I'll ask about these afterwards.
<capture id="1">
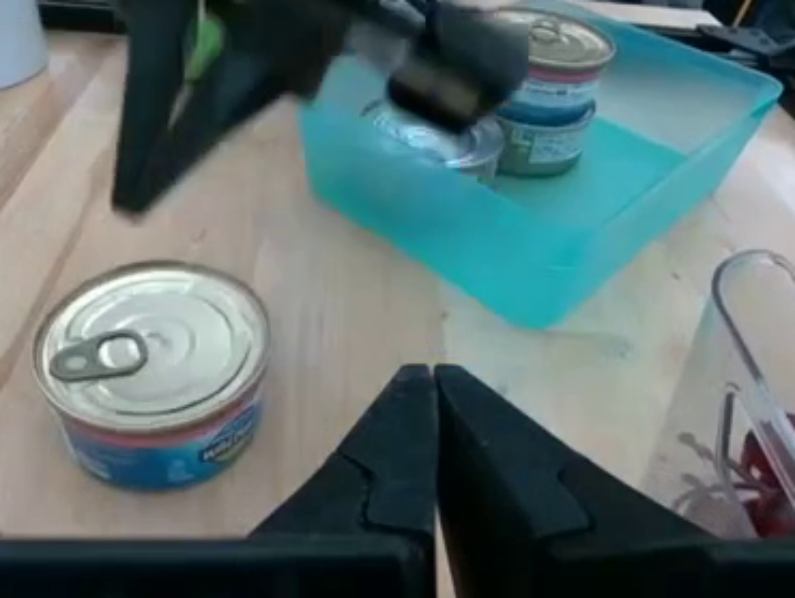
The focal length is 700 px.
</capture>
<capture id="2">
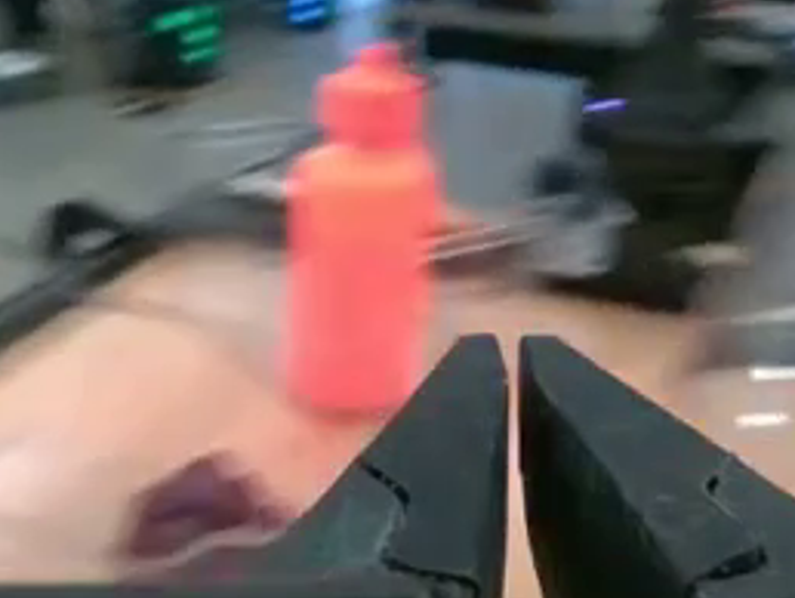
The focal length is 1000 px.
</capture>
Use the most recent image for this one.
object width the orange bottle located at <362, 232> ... 8.6 cm.
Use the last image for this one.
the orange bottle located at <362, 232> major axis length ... 20.2 cm.
